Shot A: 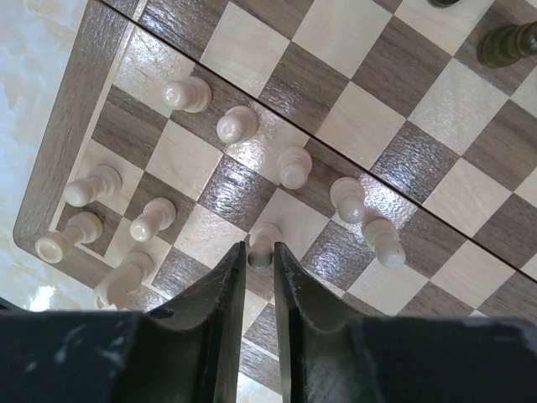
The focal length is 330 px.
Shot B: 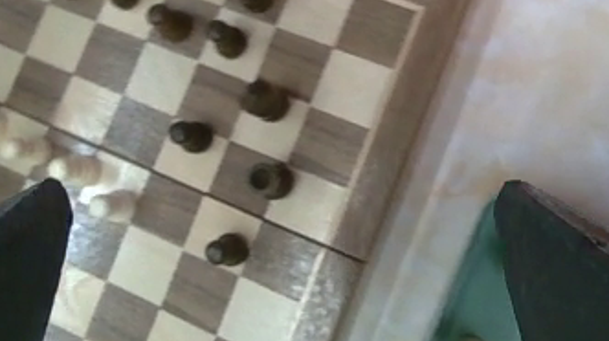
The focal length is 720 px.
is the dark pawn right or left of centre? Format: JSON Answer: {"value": "left"}
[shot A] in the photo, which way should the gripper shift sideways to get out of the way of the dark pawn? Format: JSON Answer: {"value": "left"}
